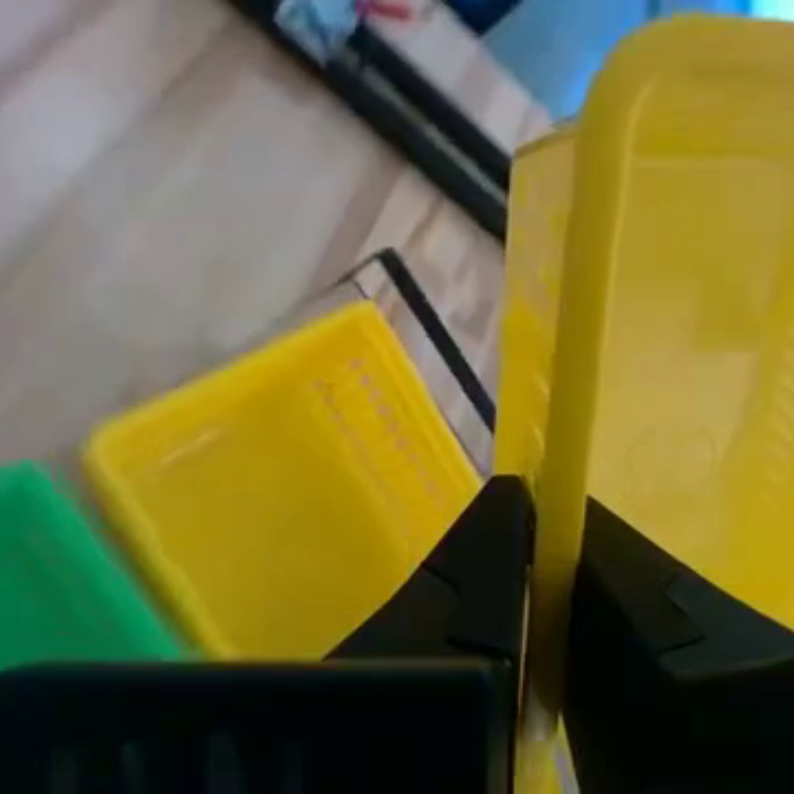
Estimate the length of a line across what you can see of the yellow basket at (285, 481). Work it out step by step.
Physical size ≈ 11.7 cm
Opposite edges: (151, 574), (438, 410)
Size in pixels = √((438 - 151)² + (574 - 410)²) = 331 px
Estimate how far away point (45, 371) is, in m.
0.40
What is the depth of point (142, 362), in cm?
43.0
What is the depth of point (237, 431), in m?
0.29
